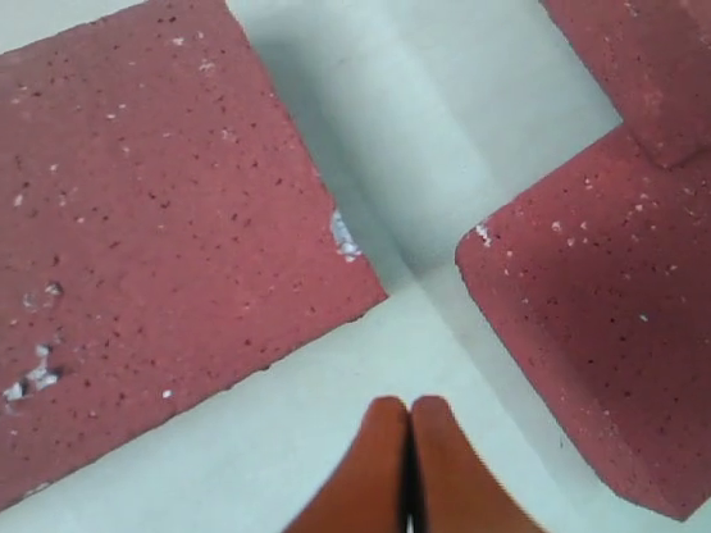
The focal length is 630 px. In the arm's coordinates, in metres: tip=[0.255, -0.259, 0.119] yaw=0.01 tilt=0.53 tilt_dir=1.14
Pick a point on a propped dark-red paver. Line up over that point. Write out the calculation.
Propped dark-red paver: at (174, 250)
Where the gripper would land: (327, 399)
Gap right in the image ≈ -0.052 m
Gap up in the image ≈ 0.047 m
Image right, in the arm's axes = (cos(yaw), sin(yaw)) = (cos(0.01), sin(0.01)) = (1.000, 0.010)
Image up, in the arm's axes = (-sin(yaw), cos(yaw)) = (-0.010, 1.000)
Move = gap right × image right + gap up × image up = -0.052 × (1.000, 0.010) + 0.047 × (-0.010, 1.000) = (-0.052, 0.046) m
Goal = tip + move = (0.255, -0.259) + (-0.052, 0.046) = (0.203, -0.213) m
Length of the move = √((-0.052)² + 0.046²) = 0.069 m
Lined up before moving (within 0.02 m)? 0.069 ≥ 0.02, so no
